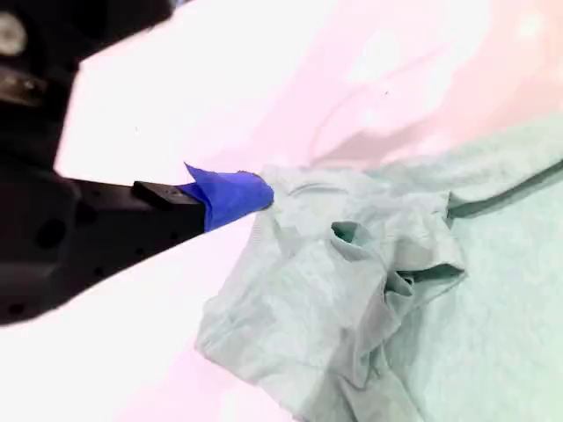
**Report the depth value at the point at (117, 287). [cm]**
It's 25.6 centimeters away.

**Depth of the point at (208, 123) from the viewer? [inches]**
9.9 inches from the camera.

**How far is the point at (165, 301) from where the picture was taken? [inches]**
Close to 8.7 inches.

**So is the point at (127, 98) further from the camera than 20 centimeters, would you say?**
Yes

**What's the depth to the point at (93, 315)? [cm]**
Roughly 26.1 centimeters from the viewpoint.

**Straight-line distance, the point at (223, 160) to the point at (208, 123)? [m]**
Straight line: 0.038 meters.

